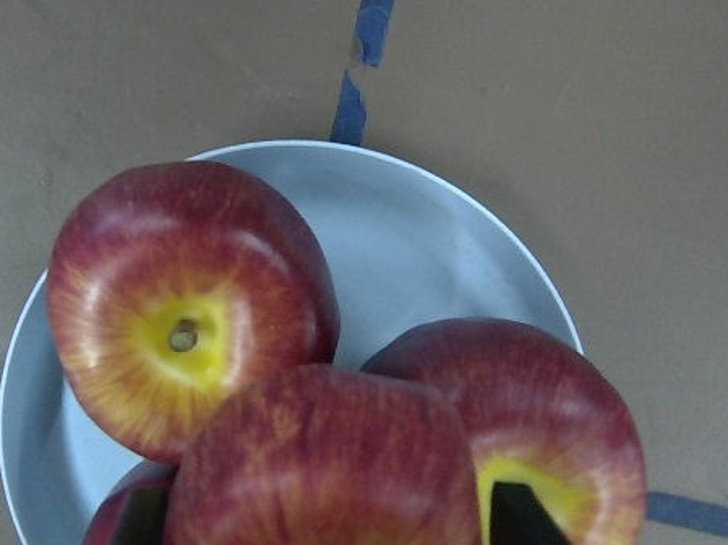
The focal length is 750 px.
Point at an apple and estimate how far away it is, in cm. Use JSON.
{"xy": [192, 287], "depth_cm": 17.7}
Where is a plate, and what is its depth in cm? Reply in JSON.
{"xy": [419, 255], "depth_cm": 23.8}
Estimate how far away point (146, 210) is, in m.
0.18
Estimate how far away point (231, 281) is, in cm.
17.6
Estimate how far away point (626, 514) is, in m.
0.18
